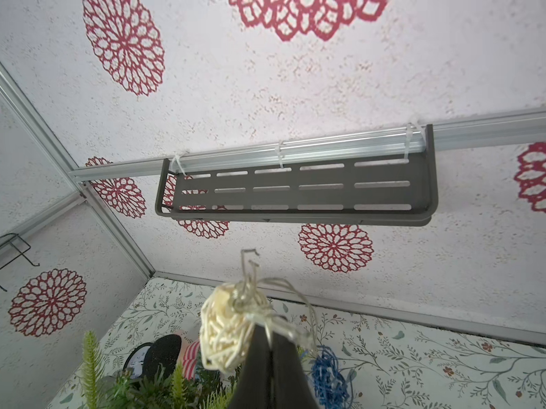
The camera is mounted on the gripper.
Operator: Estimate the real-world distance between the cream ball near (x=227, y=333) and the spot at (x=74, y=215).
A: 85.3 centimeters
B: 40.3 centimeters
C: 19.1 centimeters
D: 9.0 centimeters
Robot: A
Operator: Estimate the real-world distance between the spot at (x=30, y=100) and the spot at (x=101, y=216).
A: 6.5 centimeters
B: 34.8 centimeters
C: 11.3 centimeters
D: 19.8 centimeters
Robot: B
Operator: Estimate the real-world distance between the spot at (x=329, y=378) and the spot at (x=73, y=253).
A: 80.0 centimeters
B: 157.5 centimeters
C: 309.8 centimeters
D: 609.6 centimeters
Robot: A
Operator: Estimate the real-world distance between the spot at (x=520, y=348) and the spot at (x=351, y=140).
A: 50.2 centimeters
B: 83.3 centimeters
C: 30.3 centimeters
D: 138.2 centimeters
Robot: A
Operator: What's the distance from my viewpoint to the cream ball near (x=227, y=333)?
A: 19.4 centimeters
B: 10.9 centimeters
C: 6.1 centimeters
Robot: B
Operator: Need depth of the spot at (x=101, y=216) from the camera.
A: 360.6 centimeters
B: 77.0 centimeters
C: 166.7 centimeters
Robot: B
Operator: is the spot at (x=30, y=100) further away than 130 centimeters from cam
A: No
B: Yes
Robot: A
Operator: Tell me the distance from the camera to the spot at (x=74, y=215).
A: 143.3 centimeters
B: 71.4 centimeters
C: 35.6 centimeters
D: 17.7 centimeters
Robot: B
